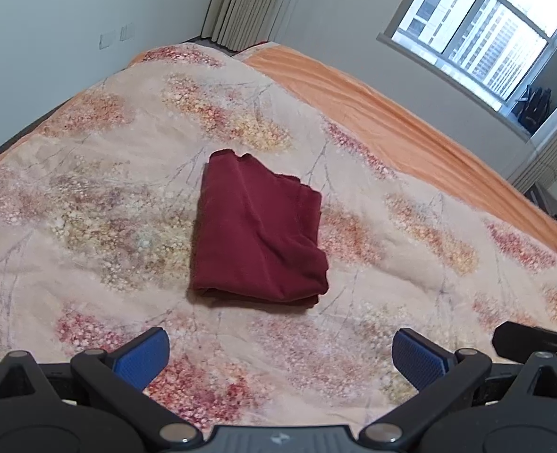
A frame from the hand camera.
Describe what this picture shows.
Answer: A folded dark red cloth item lies on a bed with a floral cover, with black gripper parts with blue pads in the foreground and a window at the upper right.
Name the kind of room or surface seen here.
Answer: It looks like a bedroom, with a bed covered in floral bedding.
How far into the scene is pixel (511, 71), counting from the camera, in metres? Answer in JSON.
Answer: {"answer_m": 2.50}
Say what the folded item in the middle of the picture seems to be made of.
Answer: It seems to be made of soft fabric.
